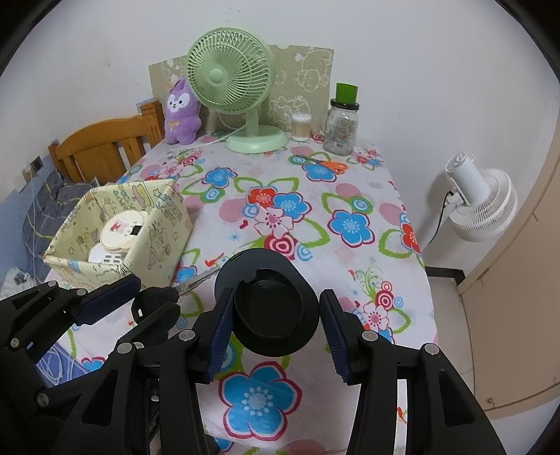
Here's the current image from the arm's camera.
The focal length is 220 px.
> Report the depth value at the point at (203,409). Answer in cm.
16.4 centimeters
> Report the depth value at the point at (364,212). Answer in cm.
36.5 centimeters
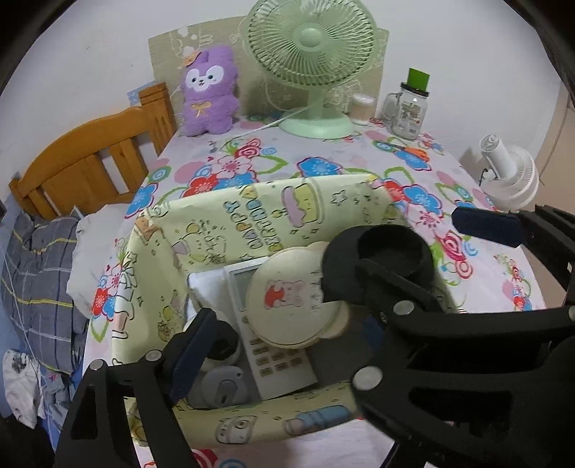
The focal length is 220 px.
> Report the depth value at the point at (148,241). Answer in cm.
14.0 centimeters
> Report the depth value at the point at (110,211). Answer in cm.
37.8 centimeters
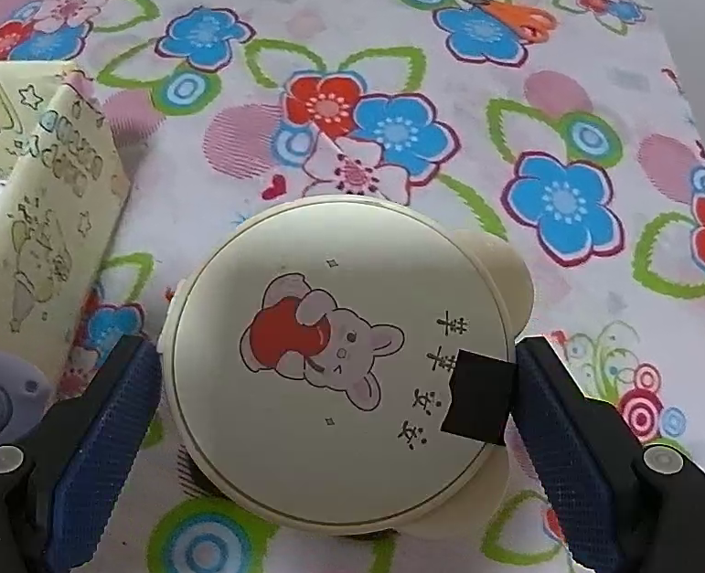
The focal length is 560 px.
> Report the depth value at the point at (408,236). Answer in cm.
12.3 centimeters
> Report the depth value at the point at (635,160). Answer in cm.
34.3 centimeters
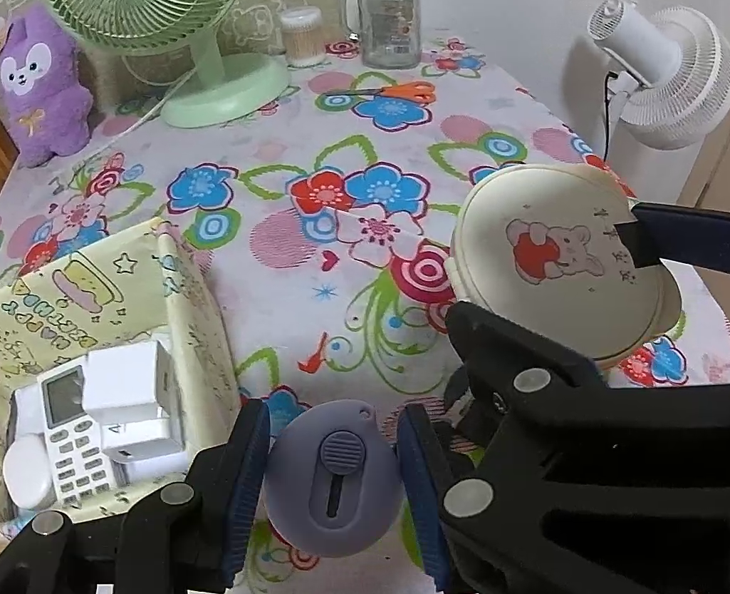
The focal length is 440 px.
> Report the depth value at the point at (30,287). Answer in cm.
20.5 centimeters
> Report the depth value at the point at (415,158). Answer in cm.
38.6 centimeters
